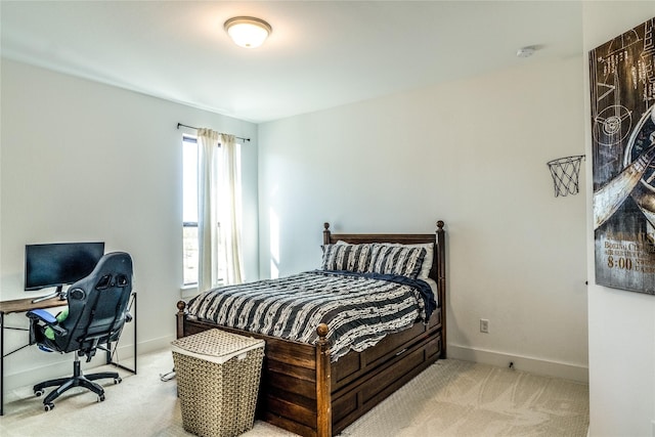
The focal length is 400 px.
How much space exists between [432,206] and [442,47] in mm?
1506

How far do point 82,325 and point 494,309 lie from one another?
11.1ft

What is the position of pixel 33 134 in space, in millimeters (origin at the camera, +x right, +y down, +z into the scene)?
(-2486, -709, 3342)

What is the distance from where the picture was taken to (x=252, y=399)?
8.02ft

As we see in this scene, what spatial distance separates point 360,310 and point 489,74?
8.31ft

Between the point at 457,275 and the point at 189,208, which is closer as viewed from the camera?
the point at 457,275

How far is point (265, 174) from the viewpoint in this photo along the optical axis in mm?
5332

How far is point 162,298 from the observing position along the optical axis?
4.21m

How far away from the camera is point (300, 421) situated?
7.78ft

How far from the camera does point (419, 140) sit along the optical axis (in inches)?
160

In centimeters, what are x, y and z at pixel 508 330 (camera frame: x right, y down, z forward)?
(161, 100, 354)

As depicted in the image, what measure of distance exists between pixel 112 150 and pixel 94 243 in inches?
37.3

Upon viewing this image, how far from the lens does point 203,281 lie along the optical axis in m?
4.46

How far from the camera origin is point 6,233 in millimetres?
3172

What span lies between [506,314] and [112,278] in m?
3.29

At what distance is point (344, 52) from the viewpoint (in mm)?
3160

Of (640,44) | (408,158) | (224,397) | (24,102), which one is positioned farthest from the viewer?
(408,158)

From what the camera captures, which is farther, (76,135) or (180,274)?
(180,274)

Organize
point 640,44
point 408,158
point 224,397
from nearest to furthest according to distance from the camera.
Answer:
point 640,44, point 224,397, point 408,158

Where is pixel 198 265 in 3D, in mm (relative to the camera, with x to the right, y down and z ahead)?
(-1480, 538, 4520)

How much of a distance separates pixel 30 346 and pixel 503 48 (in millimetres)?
4531

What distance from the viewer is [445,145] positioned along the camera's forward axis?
3.90m
